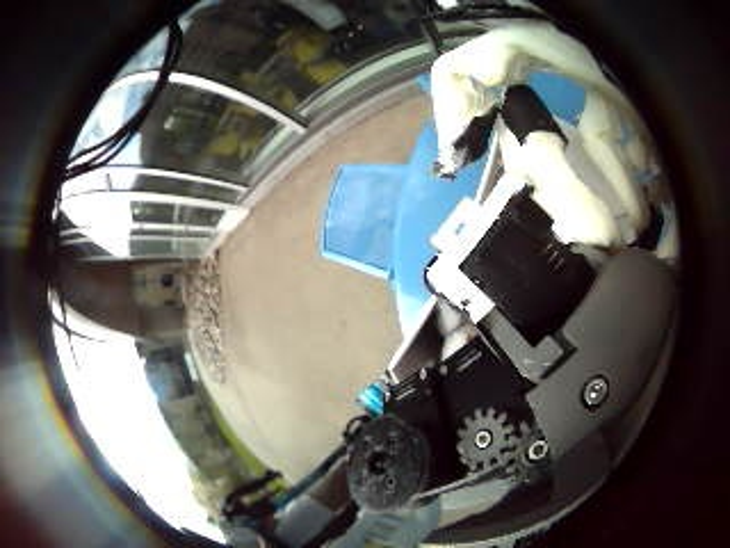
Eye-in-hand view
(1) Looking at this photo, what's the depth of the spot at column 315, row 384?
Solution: From where the picture was taken, the spot at column 315, row 384 is about 5.4 ft away.
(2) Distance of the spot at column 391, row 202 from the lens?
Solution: The depth of the spot at column 391, row 202 is 2.1 ft.
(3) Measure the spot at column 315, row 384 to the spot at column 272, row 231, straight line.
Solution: Taking depth into account, the spot at column 315, row 384 and the spot at column 272, row 231 are 5.9 ft apart.
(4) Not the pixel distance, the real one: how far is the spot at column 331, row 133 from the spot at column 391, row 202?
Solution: The spot at column 391, row 202 lies at a distance from the spot at column 331, row 133 of about 3.9 ft.
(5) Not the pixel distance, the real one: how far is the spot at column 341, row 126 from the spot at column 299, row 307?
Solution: The spot at column 341, row 126 and the spot at column 299, row 307 are 5.6 ft apart.
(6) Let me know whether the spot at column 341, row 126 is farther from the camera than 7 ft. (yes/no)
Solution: No.
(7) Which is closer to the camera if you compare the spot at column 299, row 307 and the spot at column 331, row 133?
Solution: Of the spot at column 299, row 307 and the spot at column 331, row 133, the one in front from the camera's view is the spot at column 331, row 133.
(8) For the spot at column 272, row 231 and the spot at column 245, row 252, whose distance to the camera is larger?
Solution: From the camera's viewpoint, the farther of the spot at column 272, row 231 and the spot at column 245, row 252 is the spot at column 245, row 252.
